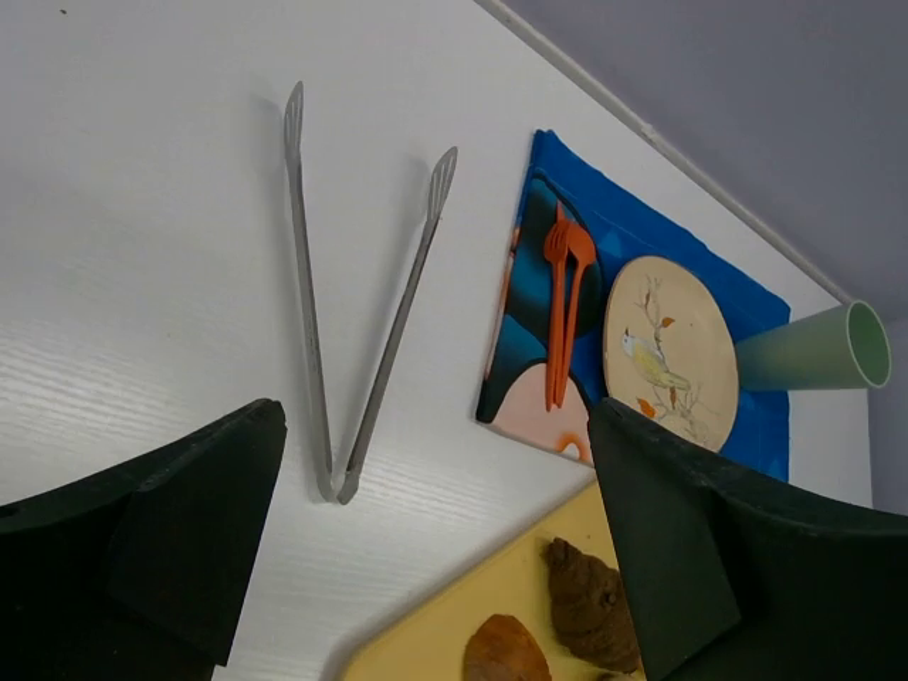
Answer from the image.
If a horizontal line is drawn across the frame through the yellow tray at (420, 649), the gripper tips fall above it.
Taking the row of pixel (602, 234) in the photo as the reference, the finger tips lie below it.
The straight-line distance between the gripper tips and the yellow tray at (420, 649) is 27.8 centimeters.
